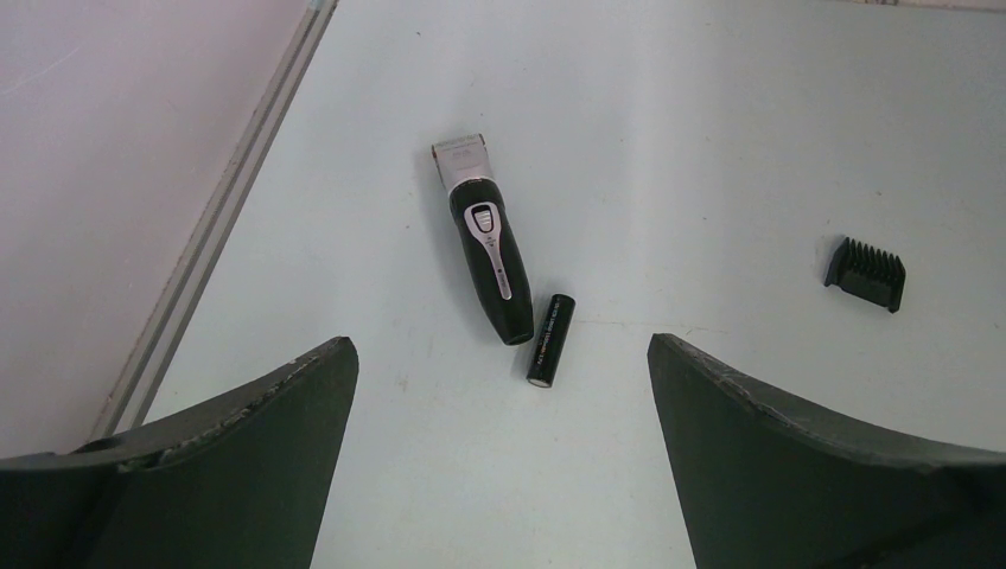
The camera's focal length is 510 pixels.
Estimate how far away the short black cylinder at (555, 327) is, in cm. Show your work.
Physical size ≈ 6.6 cm
Opposite edges: (538, 385), (565, 295)
Apparent size = √((565 - 538)² + (385 - 295)²) = 94 px
Distance from the camera = focal length · physical size / apparent size = 510 · 6.6 / 94 = 35.8 cm
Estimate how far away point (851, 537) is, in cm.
6.3
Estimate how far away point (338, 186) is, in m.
0.431
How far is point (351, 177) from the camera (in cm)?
43.5
